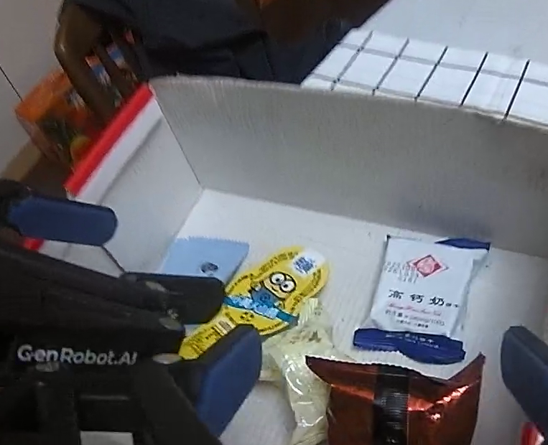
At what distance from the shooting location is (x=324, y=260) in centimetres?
33.7

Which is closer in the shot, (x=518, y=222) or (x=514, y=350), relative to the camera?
(x=514, y=350)

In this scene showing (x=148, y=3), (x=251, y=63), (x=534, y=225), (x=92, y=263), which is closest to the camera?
(x=534, y=225)

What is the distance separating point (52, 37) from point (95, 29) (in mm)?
1154

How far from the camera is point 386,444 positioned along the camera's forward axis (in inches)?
8.36

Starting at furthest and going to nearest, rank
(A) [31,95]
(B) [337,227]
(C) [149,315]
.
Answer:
(A) [31,95], (B) [337,227], (C) [149,315]

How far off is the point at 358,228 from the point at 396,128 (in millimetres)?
93

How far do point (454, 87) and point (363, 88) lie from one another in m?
0.077

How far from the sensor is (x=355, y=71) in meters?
0.452

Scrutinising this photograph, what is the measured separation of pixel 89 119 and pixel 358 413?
5.360 ft

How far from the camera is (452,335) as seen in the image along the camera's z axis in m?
0.281

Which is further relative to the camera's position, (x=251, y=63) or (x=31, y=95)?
(x=31, y=95)

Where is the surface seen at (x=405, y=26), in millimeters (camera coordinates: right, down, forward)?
(120, -187, 476)

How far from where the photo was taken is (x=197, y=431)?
73 millimetres

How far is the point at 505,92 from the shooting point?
1.270 feet

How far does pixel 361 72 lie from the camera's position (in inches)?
17.73

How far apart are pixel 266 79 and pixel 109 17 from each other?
0.265m

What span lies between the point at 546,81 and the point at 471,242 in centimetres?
18.0

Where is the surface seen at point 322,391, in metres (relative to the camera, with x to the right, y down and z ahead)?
(0.022, 0.082, 0.251)

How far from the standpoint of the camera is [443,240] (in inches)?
12.35

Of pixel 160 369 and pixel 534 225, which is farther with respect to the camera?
pixel 534 225

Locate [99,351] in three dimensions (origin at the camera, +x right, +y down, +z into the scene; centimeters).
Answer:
(-4.5, 3.2, 12.7)

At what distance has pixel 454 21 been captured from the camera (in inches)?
18.16
